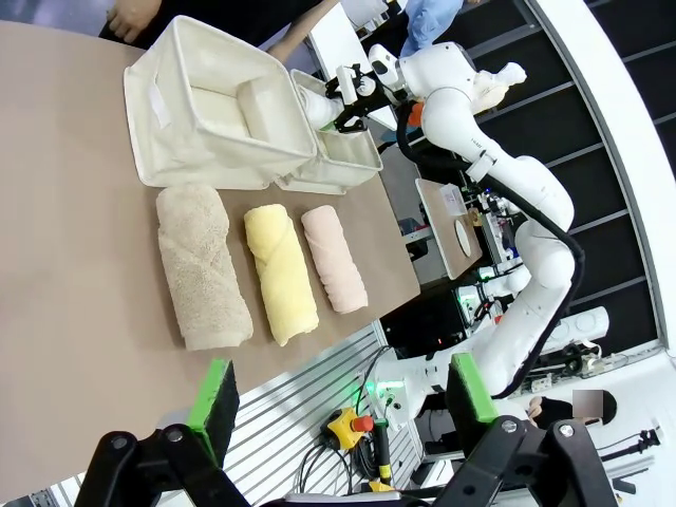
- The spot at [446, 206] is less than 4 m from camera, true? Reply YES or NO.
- YES.
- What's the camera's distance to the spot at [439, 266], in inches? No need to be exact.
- 115 in.
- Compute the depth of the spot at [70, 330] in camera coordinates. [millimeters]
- 335 mm.
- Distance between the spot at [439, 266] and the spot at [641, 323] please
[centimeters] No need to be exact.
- 289 cm.
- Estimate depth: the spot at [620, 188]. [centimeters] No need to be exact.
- 345 cm.
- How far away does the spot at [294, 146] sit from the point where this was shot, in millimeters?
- 658 mm.
